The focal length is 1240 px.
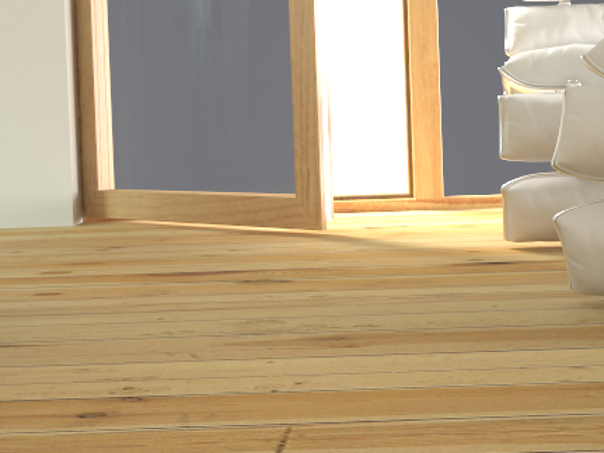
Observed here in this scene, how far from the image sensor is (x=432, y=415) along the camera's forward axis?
44.3 inches

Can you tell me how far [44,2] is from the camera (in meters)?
3.31

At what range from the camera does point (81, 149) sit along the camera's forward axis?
3.47m

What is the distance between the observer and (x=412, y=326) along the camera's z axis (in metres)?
1.60

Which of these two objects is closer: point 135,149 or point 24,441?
point 24,441

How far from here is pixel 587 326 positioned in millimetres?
1552

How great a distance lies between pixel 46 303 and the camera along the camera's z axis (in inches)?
75.4

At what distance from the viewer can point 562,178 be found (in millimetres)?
2385

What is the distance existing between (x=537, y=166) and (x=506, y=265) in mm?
1356

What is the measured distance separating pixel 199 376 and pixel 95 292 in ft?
2.38

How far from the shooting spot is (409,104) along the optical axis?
3491 millimetres

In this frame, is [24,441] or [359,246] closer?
[24,441]

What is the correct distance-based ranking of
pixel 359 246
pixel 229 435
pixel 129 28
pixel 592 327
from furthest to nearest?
1. pixel 129 28
2. pixel 359 246
3. pixel 592 327
4. pixel 229 435

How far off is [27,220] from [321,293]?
1.64 m

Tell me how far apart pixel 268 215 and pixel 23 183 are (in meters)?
0.80

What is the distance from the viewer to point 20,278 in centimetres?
224

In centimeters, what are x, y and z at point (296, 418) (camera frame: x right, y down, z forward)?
(-1, 17, 113)

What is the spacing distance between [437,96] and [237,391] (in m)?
2.29

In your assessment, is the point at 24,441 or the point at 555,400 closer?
the point at 24,441

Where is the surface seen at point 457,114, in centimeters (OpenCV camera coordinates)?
(44, -31, 346)

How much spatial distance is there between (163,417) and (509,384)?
0.34m

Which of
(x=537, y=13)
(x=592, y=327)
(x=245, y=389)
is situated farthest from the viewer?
(x=537, y=13)

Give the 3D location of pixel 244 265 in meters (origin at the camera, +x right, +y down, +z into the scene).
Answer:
(-0.11, 0.07, 2.31)
